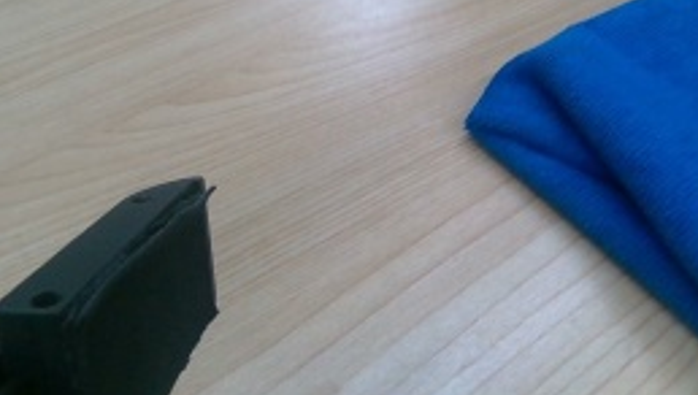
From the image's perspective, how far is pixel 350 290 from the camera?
17.4 cm

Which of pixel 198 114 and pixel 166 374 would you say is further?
pixel 198 114

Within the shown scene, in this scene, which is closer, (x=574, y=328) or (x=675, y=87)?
(x=574, y=328)

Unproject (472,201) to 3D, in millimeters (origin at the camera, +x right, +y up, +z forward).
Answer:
(41, -1, 190)

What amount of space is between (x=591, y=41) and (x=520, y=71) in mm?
30

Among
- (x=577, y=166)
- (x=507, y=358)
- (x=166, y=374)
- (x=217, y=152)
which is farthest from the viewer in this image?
(x=217, y=152)

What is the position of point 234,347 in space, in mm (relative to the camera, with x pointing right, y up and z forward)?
(-31, -41, 166)

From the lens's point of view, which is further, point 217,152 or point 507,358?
point 217,152

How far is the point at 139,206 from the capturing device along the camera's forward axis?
8.8cm

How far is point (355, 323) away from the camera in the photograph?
0.168 metres

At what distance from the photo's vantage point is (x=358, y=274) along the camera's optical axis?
0.177 m

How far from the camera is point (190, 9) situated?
0.256 m

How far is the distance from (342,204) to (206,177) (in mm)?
47

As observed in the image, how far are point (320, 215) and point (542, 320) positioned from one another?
0.245 feet

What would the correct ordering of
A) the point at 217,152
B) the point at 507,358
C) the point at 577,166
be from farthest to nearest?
the point at 217,152
the point at 577,166
the point at 507,358

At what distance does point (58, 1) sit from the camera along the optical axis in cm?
26.3

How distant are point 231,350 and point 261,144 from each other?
0.074 metres

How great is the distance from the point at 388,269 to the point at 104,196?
9.6 cm

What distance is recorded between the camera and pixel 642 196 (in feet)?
0.518

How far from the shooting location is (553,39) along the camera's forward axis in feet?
0.636

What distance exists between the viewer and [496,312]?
0.549 feet

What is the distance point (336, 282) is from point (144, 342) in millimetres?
100

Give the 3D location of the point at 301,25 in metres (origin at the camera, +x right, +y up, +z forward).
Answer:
(-0.020, 0.072, 0.247)
